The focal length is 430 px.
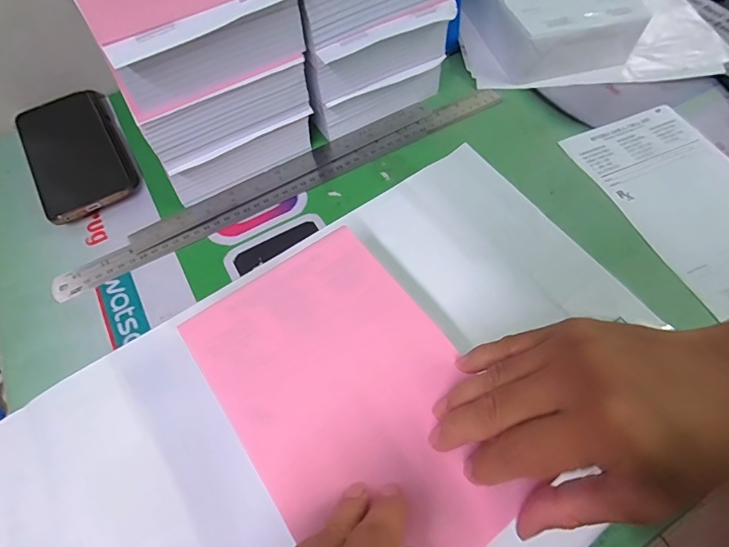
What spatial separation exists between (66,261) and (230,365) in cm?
22.4

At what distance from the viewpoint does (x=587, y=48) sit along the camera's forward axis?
45.9cm

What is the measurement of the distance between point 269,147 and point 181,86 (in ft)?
0.349

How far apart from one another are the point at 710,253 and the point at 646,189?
76 mm

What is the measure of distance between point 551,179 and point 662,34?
0.271 meters

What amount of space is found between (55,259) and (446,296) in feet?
1.135

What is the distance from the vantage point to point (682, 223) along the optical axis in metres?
0.386

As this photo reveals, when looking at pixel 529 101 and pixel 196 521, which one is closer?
pixel 196 521

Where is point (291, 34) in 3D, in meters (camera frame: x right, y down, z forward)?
(-0.056, -0.183, 0.333)

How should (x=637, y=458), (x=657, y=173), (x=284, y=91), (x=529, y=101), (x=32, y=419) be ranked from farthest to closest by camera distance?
1. (x=529, y=101)
2. (x=657, y=173)
3. (x=284, y=91)
4. (x=32, y=419)
5. (x=637, y=458)

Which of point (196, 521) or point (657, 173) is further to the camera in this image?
point (657, 173)

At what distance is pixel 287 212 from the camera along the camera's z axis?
40.3 cm

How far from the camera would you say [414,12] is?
36.8 centimetres

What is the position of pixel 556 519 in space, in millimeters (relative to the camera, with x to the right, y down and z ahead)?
(91, 117, 206)

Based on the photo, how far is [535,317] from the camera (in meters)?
0.342

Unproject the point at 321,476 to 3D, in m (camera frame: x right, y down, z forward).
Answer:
(-0.024, 0.111, 0.238)

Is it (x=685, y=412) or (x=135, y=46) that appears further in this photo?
(x=135, y=46)

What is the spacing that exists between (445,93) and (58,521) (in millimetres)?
494

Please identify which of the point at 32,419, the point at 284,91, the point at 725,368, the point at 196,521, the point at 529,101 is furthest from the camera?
the point at 529,101

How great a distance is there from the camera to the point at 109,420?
0.306m

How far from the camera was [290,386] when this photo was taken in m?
0.264

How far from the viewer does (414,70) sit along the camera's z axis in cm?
42.7

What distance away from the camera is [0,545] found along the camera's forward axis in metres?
0.269
